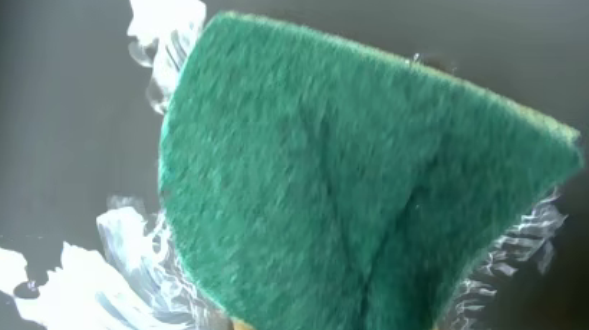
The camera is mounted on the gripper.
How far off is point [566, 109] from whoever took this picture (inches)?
about 4.0 in

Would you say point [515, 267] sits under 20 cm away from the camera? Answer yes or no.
yes

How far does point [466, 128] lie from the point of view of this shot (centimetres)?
about 7.3 cm

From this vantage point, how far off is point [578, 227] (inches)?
about 4.1 in

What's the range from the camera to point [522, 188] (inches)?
about 2.8 in

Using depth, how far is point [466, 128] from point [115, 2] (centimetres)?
about 7.9 cm

